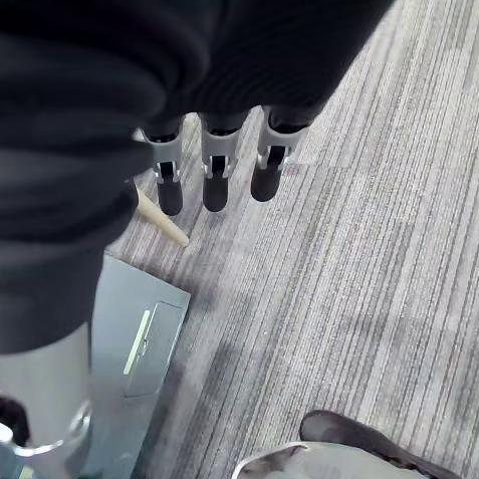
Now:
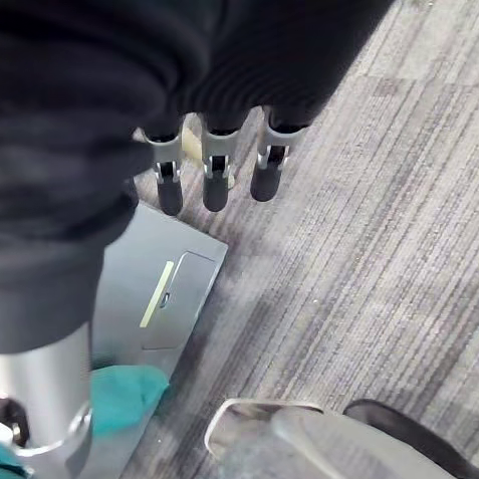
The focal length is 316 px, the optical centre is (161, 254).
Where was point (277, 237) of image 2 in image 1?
[229, 283]
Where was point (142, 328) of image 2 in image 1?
[124, 375]
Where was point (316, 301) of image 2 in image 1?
[267, 334]
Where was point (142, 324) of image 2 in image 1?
[125, 371]
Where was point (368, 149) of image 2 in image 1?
[285, 212]
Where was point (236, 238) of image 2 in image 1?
[195, 287]
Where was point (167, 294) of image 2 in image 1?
[145, 341]
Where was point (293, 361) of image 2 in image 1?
[256, 388]
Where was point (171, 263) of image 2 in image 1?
[147, 312]
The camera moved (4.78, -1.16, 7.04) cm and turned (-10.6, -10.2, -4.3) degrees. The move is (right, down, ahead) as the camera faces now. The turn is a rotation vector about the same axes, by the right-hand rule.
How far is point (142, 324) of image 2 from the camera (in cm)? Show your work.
Same point in image 1: (125, 371)
Lens distortion: small
Corrected for the turn = (125, 371) rotated by (10.6, 10.2, 4.3) degrees = (176, 307)
Shift in x = 176 - 142 = 34 px
Pixels from centre = 176 - 161 = 15 px
Depth = (focal length * move right - pixels from centre * move ahead) / shift = (316 * 4.78 - 15 * 7.04) / 34 = (1510.48 - 105.6) / 34 = 1404.88 / 34 = 41.3 cm
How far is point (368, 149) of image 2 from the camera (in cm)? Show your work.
Same point in image 1: (285, 212)
Lens distortion: small
Corrected for the turn = (285, 212) rotated by (10.6, 10.2, 4.3) degrees = (369, 156)
Shift in y = 156 - 149 = 7 px, too small to triangulate
Depth ≈ 44.0 cm
